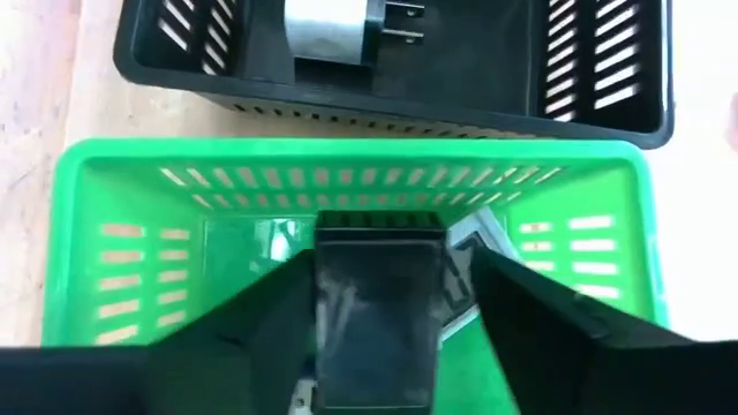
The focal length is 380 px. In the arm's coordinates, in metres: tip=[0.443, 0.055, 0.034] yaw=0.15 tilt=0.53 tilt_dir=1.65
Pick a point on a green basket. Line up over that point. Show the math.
Green basket: pixel (182, 213)
Spot straight below the gripper: (403, 269)
Error right in the image ~ -0.072 m
Error up in the image ~ 0.018 m
Image right, in the arm's axes = (cos(yaw), sin(yaw)) = (cos(0.15), sin(0.15)) = (0.989, 0.149)
Image up, in the arm's axes = (-sin(yaw), cos(yaw)) = (-0.149, 0.989)
Move = error right * image right + error up * image up = -0.072 * (0.989, 0.149) + 0.018 * (-0.149, 0.989) = (-0.074, 0.007) m
Goal = tip + move = (0.443, 0.055) + (-0.074, 0.007) = (0.369, 0.062) m
Distance to move = sqrt((-0.074)**2 + 0.007**2) = 0.074 m
Lined up already (within 0.02 m)? 0.074 >= 0.02, so no
